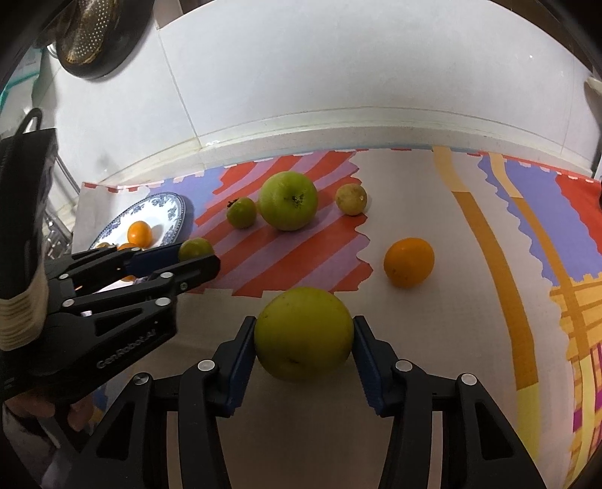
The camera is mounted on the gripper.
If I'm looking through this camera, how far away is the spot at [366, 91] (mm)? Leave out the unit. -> 208
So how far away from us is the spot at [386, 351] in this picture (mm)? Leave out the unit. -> 83
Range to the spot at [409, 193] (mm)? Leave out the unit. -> 206
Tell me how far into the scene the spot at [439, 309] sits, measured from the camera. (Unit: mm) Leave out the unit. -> 131
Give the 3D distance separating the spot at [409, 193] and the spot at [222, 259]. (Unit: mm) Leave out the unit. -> 187
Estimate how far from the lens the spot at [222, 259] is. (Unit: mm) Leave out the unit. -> 194
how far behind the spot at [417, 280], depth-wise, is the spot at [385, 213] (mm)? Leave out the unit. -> 60
